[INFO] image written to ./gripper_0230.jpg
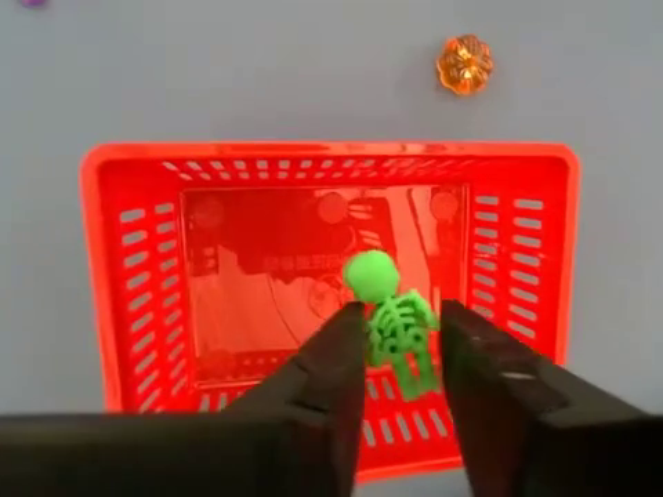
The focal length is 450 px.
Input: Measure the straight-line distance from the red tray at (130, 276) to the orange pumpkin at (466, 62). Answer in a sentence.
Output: Between the red tray at (130, 276) and the orange pumpkin at (466, 62), the distance is 15.3 cm.
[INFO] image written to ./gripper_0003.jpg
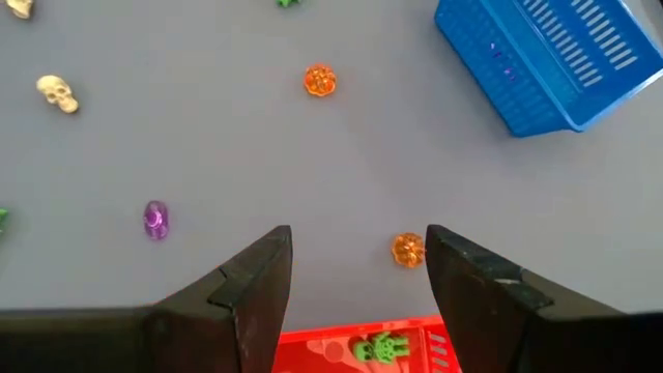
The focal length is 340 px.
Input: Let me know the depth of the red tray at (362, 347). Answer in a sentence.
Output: From where the picture was taken, the red tray at (362, 347) is about 20.7 cm away.
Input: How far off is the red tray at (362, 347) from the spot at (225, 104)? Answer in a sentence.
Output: The distance of the spot at (225, 104) from the red tray at (362, 347) is about 18.8 cm.
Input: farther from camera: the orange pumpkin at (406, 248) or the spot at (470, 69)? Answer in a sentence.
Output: Of the orange pumpkin at (406, 248) and the spot at (470, 69), the more distant from the viewpoint is the spot at (470, 69).
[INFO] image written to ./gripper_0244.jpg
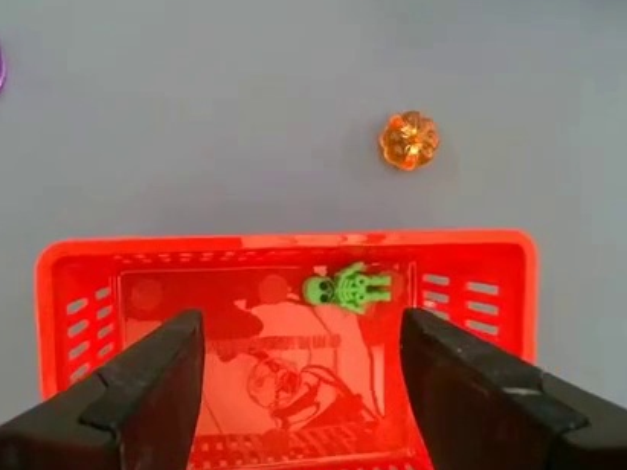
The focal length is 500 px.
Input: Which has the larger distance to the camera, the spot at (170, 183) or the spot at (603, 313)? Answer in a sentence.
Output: As for the spot at (170, 183) and the spot at (603, 313), the farther away is the spot at (603, 313).
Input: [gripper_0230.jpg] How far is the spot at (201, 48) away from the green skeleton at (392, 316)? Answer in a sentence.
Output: The real-world distance between the spot at (201, 48) and the green skeleton at (392, 316) is approximately 13.8 cm.
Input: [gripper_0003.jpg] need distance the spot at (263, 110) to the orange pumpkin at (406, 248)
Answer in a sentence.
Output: The straight-line distance between the spot at (263, 110) and the orange pumpkin at (406, 248) is 14.2 cm.
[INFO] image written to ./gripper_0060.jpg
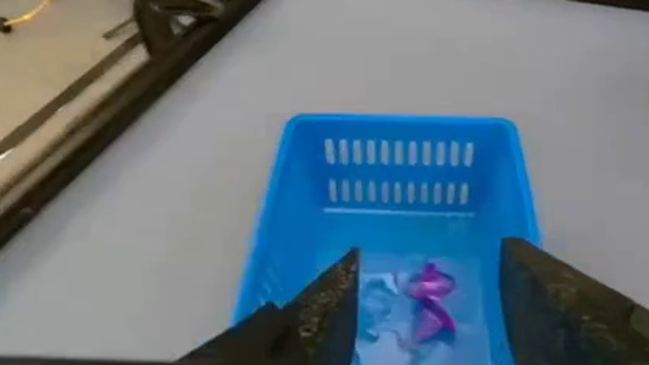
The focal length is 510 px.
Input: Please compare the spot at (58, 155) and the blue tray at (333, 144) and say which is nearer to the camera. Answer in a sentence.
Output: From the camera's viewpoint, the closer of the spot at (58, 155) and the blue tray at (333, 144) is the blue tray at (333, 144).
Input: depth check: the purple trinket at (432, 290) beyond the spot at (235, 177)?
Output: no
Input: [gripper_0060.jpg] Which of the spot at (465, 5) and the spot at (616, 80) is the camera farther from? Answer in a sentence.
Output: As for the spot at (465, 5) and the spot at (616, 80), the farther away is the spot at (465, 5).
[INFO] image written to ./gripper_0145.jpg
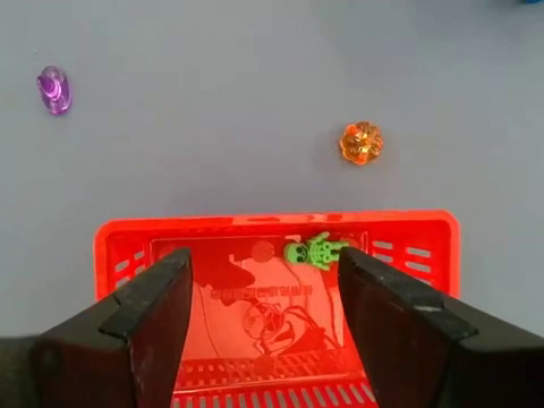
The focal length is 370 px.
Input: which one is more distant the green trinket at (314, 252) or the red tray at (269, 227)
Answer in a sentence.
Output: Between the green trinket at (314, 252) and the red tray at (269, 227), the one lying at greater depth is the green trinket.
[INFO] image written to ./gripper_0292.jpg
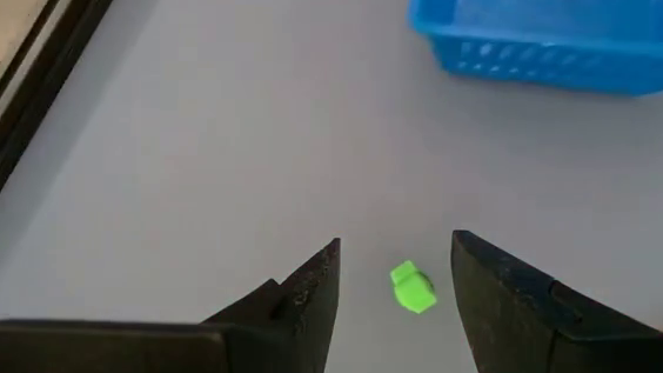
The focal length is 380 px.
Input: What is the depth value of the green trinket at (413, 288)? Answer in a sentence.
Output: In camera coordinates, the green trinket at (413, 288) has a depth of 14.8 cm.
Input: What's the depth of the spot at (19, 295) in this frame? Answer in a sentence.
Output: Judging by eye, the spot at (19, 295) is 20.3 cm from the camera.
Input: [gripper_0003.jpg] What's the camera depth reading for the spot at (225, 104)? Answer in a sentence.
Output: Looking through the camera, the spot at (225, 104) is about 24.0 cm away.
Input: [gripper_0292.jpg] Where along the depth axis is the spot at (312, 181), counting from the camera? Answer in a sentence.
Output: The image puts the spot at (312, 181) at a depth of 17.7 cm.
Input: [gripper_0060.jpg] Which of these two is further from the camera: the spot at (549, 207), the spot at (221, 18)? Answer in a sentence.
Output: Comparing the spot at (221, 18) and the spot at (549, 207), the more distant object is the spot at (221, 18).
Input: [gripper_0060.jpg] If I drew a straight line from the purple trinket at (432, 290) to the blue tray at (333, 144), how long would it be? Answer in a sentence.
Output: The distance separating the purple trinket at (432, 290) and the blue tray at (333, 144) is roughly 8.5 cm.
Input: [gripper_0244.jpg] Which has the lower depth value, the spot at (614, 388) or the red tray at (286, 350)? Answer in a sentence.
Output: Weighing the spot at (614, 388) against the red tray at (286, 350) for camera distance, the nearer is the red tray at (286, 350).
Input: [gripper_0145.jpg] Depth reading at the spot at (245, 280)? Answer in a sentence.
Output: Seen from the camera, the spot at (245, 280) lies at a depth of 20.3 cm.
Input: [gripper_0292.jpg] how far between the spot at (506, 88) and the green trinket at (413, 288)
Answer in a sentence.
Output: The spot at (506, 88) and the green trinket at (413, 288) sit about 9.6 cm from each other.
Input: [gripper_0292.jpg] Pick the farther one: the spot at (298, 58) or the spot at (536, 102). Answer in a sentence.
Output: In terms of distance to the camera, between the spot at (298, 58) and the spot at (536, 102) the larger belongs to the spot at (298, 58).
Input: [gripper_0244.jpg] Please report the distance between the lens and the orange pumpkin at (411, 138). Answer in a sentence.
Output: The image puts the orange pumpkin at (411, 138) at a depth of 20.8 cm.
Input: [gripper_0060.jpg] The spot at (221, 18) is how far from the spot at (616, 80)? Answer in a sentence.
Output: A straight line from the spot at (616, 80) to the spot at (221, 18) would be 30.1 cm long.
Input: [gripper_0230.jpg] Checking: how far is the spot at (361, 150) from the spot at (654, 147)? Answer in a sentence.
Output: The estimated distance from the spot at (654, 147) to the spot at (361, 150) is 17.4 cm.
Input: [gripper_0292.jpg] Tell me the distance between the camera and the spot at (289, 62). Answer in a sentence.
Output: The camera is separated from the spot at (289, 62) by 18.9 cm.
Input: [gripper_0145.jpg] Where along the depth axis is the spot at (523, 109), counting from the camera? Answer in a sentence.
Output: The estimated depth of the spot at (523, 109) from the camera is 24.5 cm.
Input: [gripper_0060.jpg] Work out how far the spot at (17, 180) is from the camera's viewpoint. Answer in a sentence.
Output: Looking through the camera, the spot at (17, 180) is about 29.7 cm away.
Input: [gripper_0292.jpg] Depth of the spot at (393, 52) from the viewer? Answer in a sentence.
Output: The camera is separated from the spot at (393, 52) by 17.8 cm.
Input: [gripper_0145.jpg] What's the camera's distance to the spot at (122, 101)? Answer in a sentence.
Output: The spot at (122, 101) is at a depth of 19.0 cm.
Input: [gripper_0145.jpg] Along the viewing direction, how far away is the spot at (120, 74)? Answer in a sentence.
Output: In camera coordinates, the spot at (120, 74) has a depth of 19.0 cm.
